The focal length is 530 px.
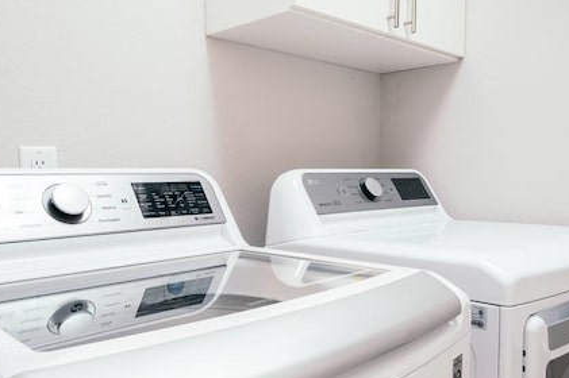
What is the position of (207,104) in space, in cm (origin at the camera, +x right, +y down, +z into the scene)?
(-20, -22, 142)

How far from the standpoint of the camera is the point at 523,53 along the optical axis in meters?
1.56

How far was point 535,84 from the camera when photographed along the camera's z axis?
5.03 ft

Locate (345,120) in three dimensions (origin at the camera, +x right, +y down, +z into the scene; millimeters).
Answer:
(211, -234, 1829)

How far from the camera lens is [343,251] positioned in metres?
1.11

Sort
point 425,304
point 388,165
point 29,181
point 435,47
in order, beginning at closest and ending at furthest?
point 425,304, point 29,181, point 435,47, point 388,165

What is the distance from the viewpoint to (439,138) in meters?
1.77

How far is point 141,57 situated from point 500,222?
1.13 m

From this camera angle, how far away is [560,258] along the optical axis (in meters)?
0.99

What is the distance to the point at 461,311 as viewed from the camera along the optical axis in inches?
29.6

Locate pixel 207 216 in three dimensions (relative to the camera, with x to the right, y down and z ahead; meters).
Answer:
(-0.16, 0.06, 1.14)

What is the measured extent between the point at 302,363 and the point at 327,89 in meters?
1.36

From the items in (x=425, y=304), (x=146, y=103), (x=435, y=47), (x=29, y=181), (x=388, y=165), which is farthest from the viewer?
(x=388, y=165)

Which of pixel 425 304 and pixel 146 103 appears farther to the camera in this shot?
pixel 146 103

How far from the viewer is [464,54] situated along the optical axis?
1.70 metres

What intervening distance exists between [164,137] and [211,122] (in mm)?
151

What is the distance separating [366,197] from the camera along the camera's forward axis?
1468 millimetres

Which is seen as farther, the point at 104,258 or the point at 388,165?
the point at 388,165

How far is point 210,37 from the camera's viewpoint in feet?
4.67

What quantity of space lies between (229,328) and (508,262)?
23.2 inches

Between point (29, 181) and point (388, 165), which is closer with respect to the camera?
point (29, 181)

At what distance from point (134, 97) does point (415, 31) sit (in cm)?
77

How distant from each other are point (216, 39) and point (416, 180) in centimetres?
75
